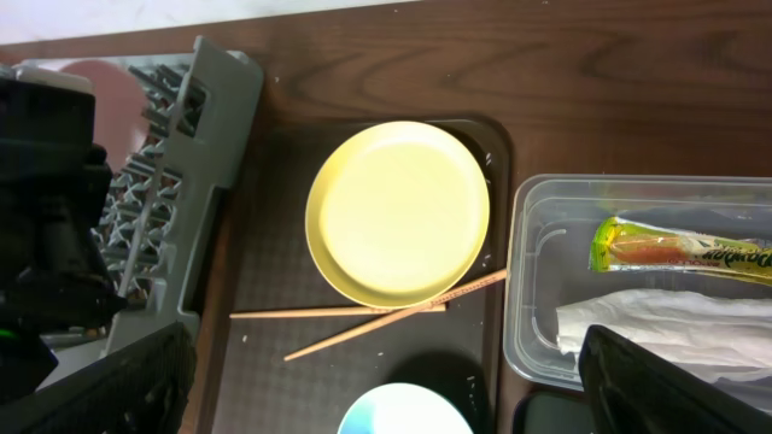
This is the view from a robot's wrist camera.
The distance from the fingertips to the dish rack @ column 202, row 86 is 41 cm.
